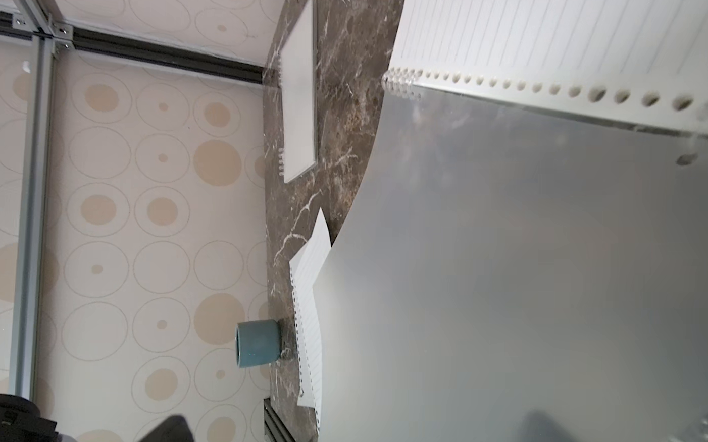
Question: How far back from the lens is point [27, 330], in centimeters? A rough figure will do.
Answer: 59 cm

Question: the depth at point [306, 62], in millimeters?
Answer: 476 mm

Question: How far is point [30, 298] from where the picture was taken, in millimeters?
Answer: 599 mm

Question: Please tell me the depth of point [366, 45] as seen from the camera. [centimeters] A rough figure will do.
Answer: 32 cm

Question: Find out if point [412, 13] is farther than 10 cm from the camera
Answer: yes

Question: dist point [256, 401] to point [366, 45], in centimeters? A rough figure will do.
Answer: 72 cm

